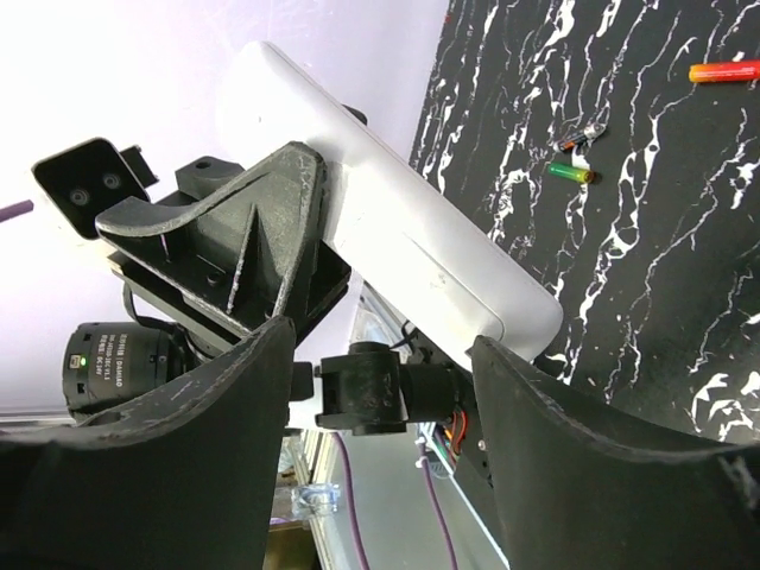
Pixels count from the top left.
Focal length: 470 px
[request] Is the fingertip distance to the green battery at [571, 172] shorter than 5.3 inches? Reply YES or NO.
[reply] NO
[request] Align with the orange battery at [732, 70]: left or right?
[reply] right
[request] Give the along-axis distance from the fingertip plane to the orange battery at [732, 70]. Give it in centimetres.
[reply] 19.2 centimetres
